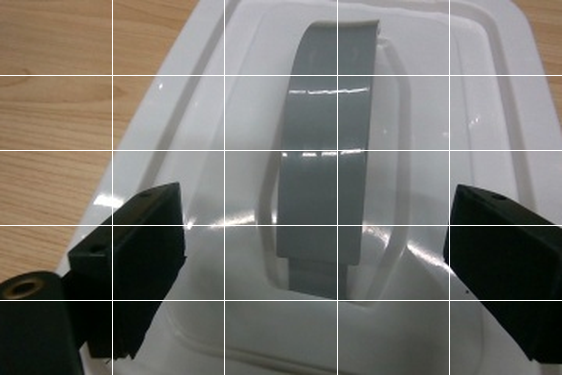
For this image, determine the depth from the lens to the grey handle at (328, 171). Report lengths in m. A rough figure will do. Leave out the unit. 0.09
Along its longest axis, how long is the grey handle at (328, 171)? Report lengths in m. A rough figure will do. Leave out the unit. 0.09
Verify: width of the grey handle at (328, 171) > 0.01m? Yes
